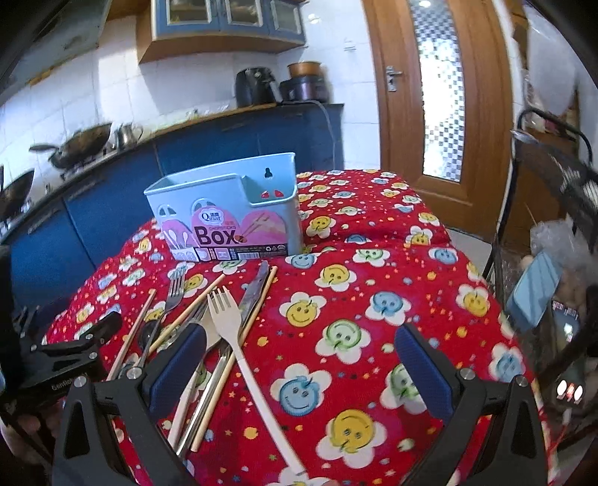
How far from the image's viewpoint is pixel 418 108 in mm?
1021

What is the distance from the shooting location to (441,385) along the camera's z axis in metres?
0.060

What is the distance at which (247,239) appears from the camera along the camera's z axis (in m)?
0.257

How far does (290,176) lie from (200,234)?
128 mm

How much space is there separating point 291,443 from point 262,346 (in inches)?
3.15

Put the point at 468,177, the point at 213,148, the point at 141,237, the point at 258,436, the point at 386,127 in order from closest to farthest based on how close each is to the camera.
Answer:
the point at 258,436
the point at 141,237
the point at 213,148
the point at 468,177
the point at 386,127

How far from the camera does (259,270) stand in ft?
0.788

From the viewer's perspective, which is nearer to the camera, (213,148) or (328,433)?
(328,433)

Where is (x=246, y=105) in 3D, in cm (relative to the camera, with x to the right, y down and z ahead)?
(-30.8, -88.9, 108.1)

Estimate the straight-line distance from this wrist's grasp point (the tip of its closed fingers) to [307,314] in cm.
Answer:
6.0

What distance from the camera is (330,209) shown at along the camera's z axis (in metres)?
0.342

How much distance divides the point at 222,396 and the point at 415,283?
0.632 ft

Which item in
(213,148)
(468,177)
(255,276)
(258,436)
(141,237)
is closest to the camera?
(258,436)

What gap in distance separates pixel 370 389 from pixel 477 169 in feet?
4.798

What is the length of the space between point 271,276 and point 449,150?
141.9 centimetres

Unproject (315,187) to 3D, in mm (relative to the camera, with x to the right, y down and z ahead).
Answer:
(31, -145, 440)

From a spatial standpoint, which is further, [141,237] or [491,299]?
[141,237]

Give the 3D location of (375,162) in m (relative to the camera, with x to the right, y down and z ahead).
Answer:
(0.526, -0.674, 1.427)

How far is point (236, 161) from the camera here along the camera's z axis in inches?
10.24

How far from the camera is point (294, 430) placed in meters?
0.112

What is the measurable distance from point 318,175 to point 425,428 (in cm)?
50.9

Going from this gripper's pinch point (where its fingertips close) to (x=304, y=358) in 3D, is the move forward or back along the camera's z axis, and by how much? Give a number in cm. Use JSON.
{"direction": "forward", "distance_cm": 2.6}

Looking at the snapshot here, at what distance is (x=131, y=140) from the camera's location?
2.599 ft

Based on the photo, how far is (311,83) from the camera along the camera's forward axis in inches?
45.02

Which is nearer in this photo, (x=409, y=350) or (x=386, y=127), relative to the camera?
(x=409, y=350)

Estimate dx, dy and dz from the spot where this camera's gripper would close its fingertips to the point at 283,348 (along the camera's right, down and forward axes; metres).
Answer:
(-0.013, 0.031, 0.035)

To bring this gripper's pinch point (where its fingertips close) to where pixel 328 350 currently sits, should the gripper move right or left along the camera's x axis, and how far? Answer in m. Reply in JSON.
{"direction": "right", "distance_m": 0.020}
